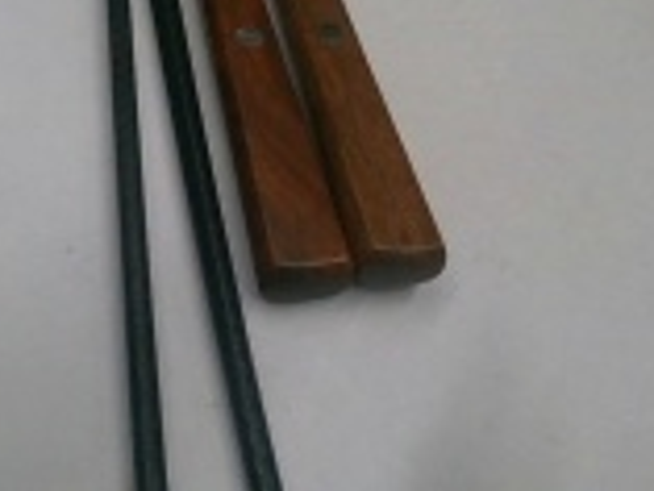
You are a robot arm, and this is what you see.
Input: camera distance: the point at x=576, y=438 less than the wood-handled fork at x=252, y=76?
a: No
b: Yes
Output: b: Yes
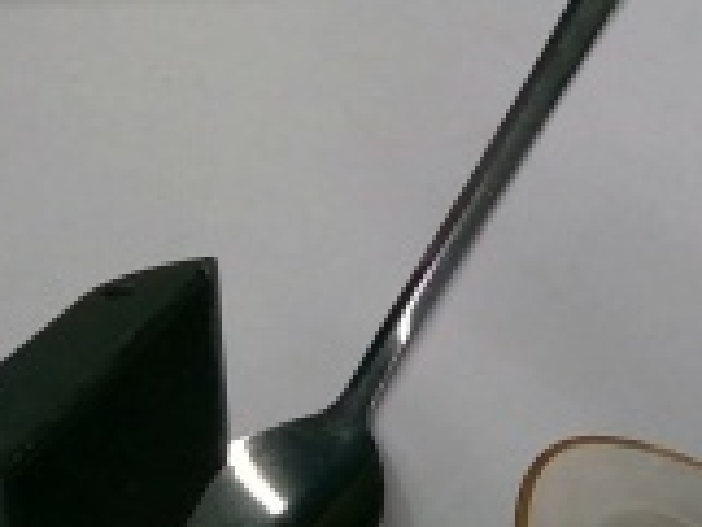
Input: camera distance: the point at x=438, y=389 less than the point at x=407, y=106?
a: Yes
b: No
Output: a: Yes
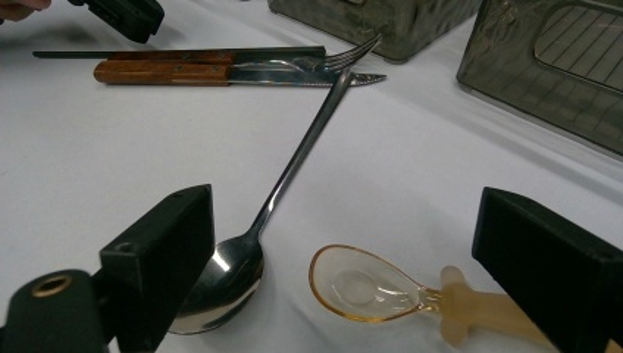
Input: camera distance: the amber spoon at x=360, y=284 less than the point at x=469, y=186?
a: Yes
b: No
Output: a: Yes
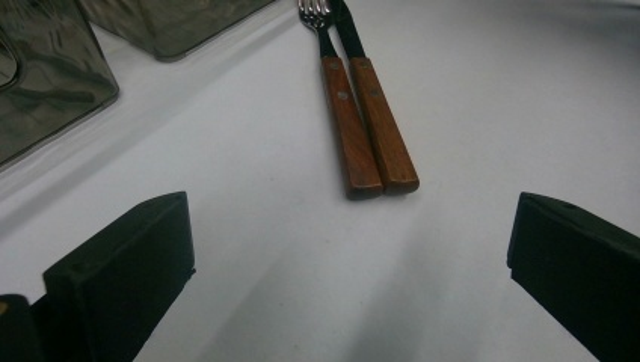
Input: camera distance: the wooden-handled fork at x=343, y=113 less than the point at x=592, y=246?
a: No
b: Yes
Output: a: No
